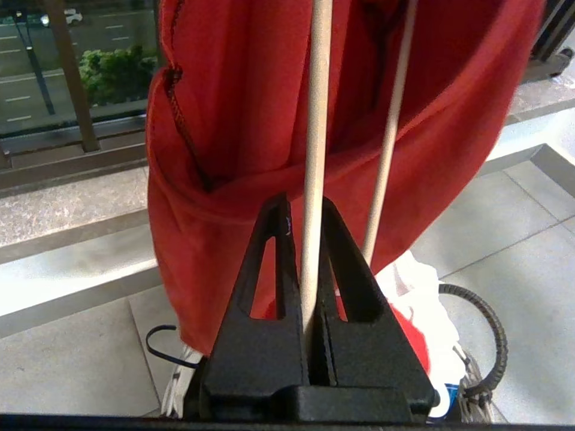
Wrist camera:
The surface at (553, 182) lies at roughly 131.3 centimeters from the camera.
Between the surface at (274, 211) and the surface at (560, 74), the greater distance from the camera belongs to the surface at (560, 74).
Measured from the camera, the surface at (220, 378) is 6.6 centimeters away.
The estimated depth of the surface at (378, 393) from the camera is 6.4 centimeters.
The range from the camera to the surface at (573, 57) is 113.4 centimeters.
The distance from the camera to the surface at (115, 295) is 78.5 centimeters.
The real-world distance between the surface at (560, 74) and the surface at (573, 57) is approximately 5.6 centimeters.
